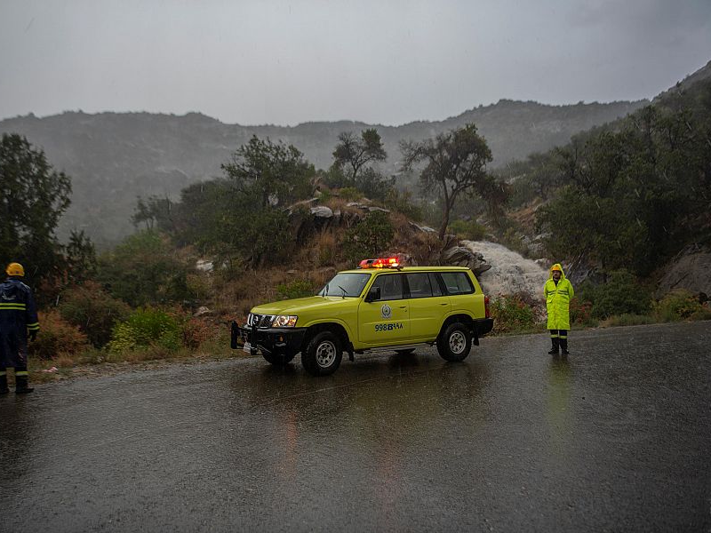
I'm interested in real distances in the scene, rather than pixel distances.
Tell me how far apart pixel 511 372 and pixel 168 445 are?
5.89 metres

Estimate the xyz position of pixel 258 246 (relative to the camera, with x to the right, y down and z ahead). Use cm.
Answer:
(-517, -106, 2533)

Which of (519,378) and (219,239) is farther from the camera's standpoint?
(219,239)

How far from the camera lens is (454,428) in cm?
545

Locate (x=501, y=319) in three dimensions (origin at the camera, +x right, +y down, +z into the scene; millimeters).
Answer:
(5301, 1918, 17546)

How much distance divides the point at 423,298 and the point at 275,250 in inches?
691

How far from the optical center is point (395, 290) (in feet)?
29.8

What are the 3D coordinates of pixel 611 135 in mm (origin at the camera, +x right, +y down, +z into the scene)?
(16025, -8203, 30384)

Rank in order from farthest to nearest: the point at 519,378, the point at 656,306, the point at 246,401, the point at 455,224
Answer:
the point at 455,224 > the point at 656,306 > the point at 519,378 > the point at 246,401

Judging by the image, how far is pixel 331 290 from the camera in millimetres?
9406

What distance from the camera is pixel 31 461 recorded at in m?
4.53

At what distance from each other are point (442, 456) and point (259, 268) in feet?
71.4

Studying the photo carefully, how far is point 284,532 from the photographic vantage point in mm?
3275

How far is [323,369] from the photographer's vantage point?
8.13 m

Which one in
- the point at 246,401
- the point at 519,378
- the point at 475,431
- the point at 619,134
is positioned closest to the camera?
the point at 475,431

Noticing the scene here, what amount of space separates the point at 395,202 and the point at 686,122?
1918cm

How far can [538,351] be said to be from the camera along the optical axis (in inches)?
423

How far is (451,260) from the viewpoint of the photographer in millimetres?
27536

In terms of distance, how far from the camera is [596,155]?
1166 inches

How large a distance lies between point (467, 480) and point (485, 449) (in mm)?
781

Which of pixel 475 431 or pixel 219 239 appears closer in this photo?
pixel 475 431

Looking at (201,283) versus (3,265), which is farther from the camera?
(201,283)

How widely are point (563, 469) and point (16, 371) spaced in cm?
754
